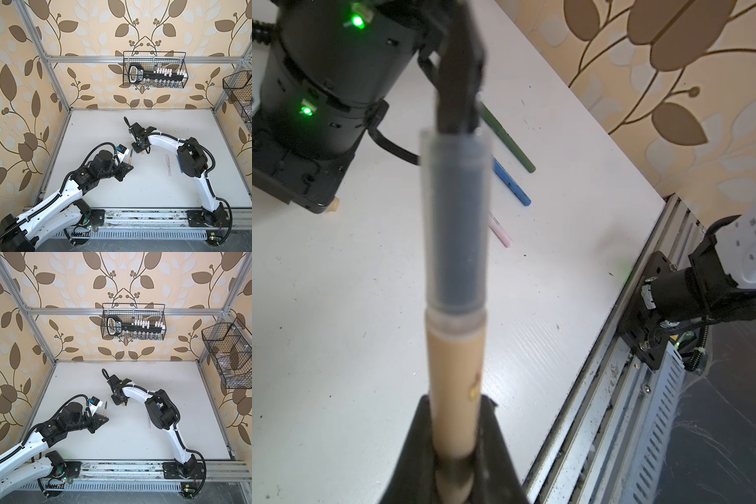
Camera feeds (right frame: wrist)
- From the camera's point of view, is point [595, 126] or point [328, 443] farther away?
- Point [595, 126]
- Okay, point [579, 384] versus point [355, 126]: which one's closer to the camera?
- Point [355, 126]
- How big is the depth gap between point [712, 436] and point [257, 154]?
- Roughly 28.7 centimetres
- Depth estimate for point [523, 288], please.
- Roughly 35.0 centimetres
